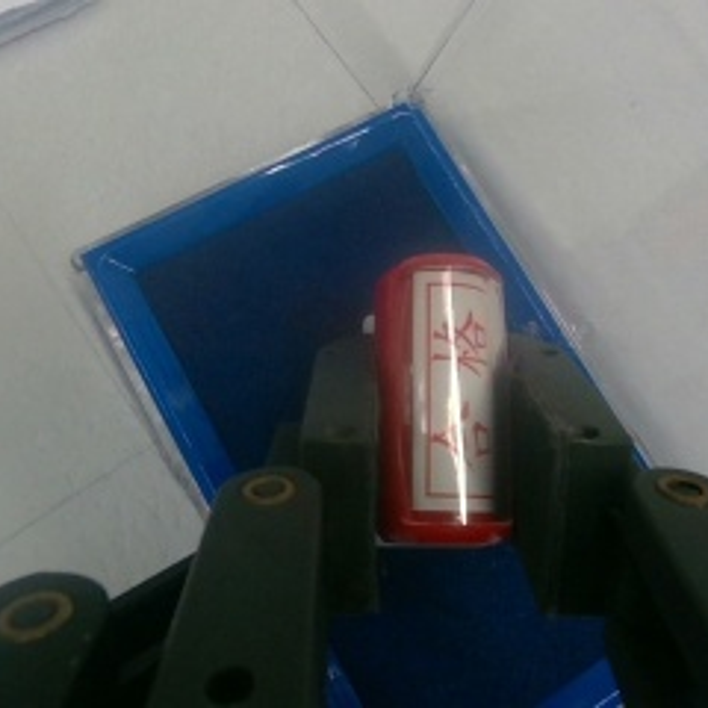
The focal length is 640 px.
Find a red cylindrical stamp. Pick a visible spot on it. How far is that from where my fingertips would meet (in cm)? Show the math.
Where the fingertips would meet: pixel (430, 390), depth ~ 11.2 cm
Red cylindrical stamp: pixel (438, 293), depth ~ 9.7 cm
Ahead = object depth - fingertip depth = 9.7 - 11.2 = -1.5 cm
Right of the fingertips ~ 0.0 cm
Down from the fingertips ~ -1.5 cm
Straight-line distance = sqrt(ahead**2 + right**2 + down**2) = sqrt((-1.5)**2 + 0.0**2 + (-1.5)**2) = 2.1 cm
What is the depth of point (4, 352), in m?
0.144
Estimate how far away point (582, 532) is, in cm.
7.6
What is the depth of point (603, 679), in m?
0.126
